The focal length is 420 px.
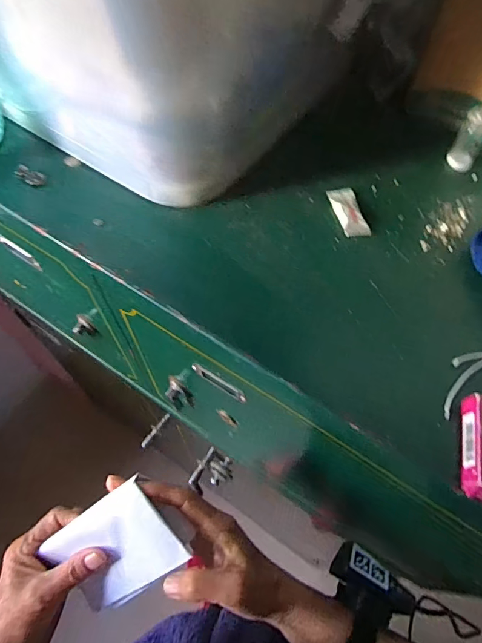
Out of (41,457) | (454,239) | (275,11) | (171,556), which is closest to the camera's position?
(275,11)

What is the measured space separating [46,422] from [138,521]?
1.255 m

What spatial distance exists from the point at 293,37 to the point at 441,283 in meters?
0.222

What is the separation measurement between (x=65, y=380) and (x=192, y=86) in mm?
1299

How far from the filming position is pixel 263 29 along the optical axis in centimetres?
29.1

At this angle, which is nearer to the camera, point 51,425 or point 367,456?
point 367,456

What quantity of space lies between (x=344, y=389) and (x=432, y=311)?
0.092 metres

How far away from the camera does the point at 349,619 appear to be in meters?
0.349

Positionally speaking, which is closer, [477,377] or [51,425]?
[477,377]

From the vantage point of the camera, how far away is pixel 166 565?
32.4 centimetres

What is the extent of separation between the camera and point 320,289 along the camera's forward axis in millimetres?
347

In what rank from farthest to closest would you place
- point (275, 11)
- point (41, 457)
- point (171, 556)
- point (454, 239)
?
point (41, 457) → point (454, 239) → point (171, 556) → point (275, 11)

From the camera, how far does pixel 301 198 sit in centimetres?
38.9

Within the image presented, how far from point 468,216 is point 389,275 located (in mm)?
105

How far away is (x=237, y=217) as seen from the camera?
37.3 centimetres

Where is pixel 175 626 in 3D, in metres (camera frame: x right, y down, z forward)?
(-0.076, 0.356, 0.494)

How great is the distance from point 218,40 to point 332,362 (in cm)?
23.3

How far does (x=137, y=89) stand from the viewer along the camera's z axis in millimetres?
285

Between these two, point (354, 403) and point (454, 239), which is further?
point (454, 239)

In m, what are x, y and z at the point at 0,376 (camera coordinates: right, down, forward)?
(-0.732, 0.167, 1.294)

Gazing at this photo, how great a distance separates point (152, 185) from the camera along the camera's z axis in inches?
14.28

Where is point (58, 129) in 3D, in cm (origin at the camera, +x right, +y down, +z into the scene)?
(-16.6, -17.4, 38.6)

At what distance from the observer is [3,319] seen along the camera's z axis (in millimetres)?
1227
